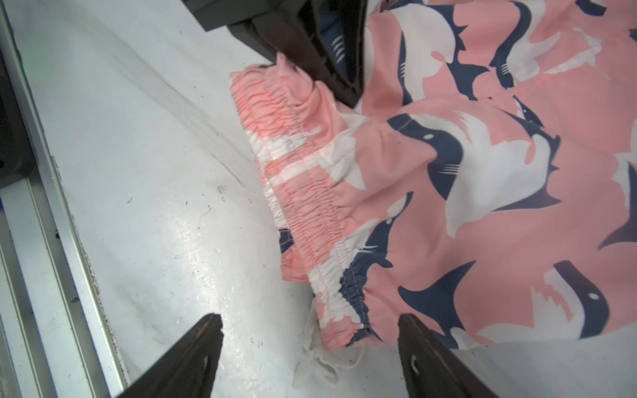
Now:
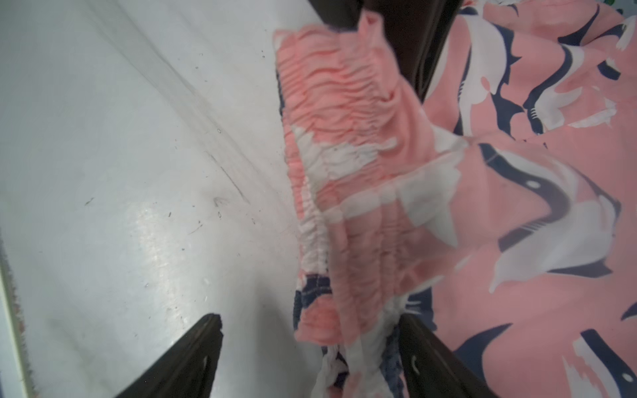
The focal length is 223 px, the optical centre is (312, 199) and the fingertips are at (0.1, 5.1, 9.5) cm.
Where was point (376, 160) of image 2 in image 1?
[306, 142]
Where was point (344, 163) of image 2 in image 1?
[281, 148]
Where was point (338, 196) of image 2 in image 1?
[278, 169]
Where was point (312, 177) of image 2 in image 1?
[260, 160]
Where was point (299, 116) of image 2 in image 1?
[248, 124]
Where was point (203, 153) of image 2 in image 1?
[206, 153]
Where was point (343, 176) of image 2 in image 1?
[281, 156]
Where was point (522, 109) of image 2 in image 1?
[487, 69]
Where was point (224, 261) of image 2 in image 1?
[230, 233]
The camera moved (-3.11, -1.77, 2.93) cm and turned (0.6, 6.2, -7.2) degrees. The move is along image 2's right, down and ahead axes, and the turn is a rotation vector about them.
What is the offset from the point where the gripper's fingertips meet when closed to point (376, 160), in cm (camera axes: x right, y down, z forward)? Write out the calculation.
Same point in image 1: (306, 142)
Lens distortion: small
Without the rotation = (306, 142) rotated by (-0.6, -6.2, 7.2) degrees = (289, 142)
Disparity in x = 289 - 376 = -87 px
Pixels from centre = 289 - 312 = -23 px
Depth = (focal length · move right - pixels from centre · move ahead) / disparity = (223 · (-3.11) - (-23) · 2.93) / (-87) = (-693.53 - (-67.39)) / (-87) = -626.14 / (-87) = 7.2 cm
Right of the camera = (x - centre x) · depth / focal length = (376 - 312) · 7.2 / 223 = 2.1 cm
Down from the camera = (y - centre y) · depth / focal length = (160 - 199) · 7.2 / 223 = -1.3 cm
From the fingertips = (right, down, depth) - fingertips = (2.1, -1.3, 7.2) - (0.1, 5.1, 9.5) = (2.0, -6.4, -2.3) cm
Between the fingers? no
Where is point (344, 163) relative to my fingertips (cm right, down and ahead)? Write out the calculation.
Same point in image 1: (281, 148)
Lens distortion: small
Without the rotation = (281, 148) rotated by (-0.6, -6.2, 7.2) degrees = (263, 144)
Disparity in x = 263 - 344 = -81 px
Pixels from centre = 263 - 312 = -49 px
Depth = (focal length · move right - pixels from centre · move ahead) / disparity = (223 · (-3.11) - (-49) · 2.93) / (-81) = (-693.53 - (-143.57)) / (-81) = -549.96 / (-81) = 6.8 cm
Right of the camera = (x - centre x) · depth / focal length = (344 - 312) · 6.8 / 223 = 1.0 cm
Down from the camera = (y - centre y) · depth / focal length = (163 - 199) · 6.8 / 223 = -1.1 cm
From the fingertips = (right, down, depth) - fingertips = (1.0, -1.1, 6.8) - (0.1, 5.1, 9.5) = (0.9, -6.2, -2.7) cm
Between the fingers? no
